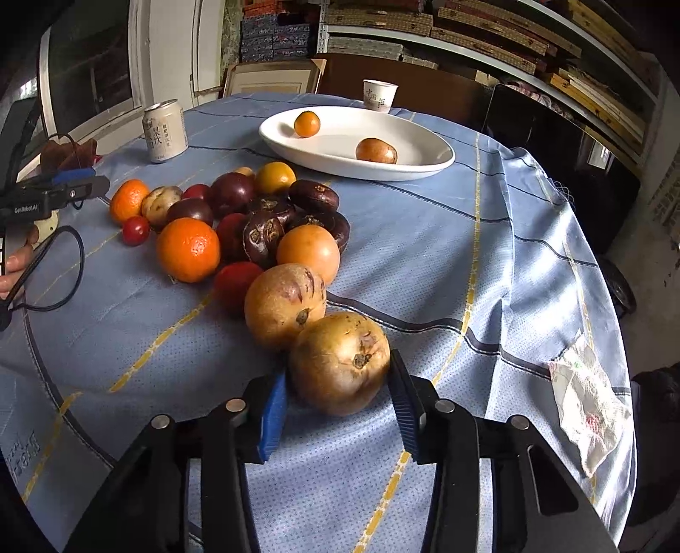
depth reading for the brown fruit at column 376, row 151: 23.2 centimetres.
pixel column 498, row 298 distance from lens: 16.7 centimetres.
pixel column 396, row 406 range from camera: 9.4 centimetres.
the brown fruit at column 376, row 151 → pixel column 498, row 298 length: 17.6 centimetres.
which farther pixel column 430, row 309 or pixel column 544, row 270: Pixel column 544, row 270.
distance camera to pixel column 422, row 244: 20.8 centimetres.
